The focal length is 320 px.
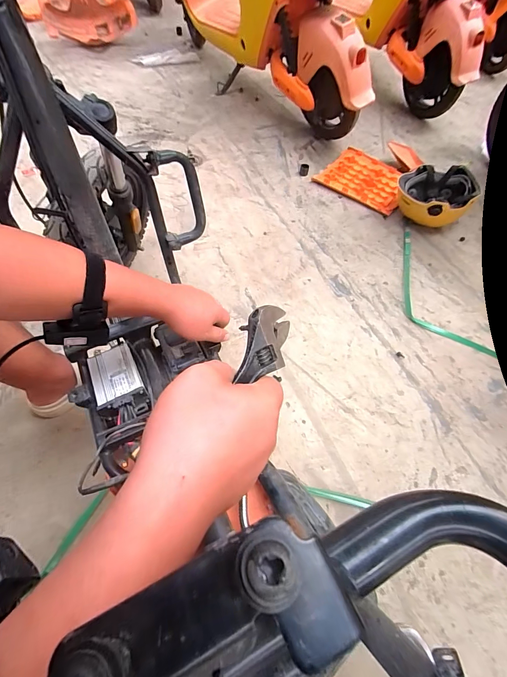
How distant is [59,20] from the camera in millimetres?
1630

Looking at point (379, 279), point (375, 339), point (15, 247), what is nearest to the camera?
point (15, 247)

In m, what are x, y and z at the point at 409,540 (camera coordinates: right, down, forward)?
(0.051, 0.065, 0.103)

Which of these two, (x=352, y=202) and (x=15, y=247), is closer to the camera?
(x=15, y=247)

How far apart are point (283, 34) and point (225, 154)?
48.8 cm

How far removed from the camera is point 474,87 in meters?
1.81

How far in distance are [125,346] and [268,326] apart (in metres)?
0.35

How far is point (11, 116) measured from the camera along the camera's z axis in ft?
1.26

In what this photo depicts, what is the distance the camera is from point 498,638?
22.72 inches

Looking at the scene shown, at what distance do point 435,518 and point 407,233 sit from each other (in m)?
1.20

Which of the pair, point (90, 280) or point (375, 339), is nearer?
point (90, 280)

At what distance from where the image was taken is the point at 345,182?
4.062ft

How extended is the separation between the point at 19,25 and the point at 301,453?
0.81 meters

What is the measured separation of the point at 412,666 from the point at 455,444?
2.059 ft

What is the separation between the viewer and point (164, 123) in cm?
142.1

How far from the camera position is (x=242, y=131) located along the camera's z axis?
142.8 cm

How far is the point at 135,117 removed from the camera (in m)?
1.42

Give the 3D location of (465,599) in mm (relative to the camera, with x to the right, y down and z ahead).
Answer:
(402, 496, 603)

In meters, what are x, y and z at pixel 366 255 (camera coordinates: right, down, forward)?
(0.380, -0.278, 1.066)

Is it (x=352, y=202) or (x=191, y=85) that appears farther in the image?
(x=191, y=85)

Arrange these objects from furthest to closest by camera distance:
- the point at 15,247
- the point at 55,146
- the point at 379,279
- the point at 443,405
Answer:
the point at 379,279 → the point at 443,405 → the point at 55,146 → the point at 15,247

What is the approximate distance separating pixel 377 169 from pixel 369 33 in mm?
959

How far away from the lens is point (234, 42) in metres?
1.44
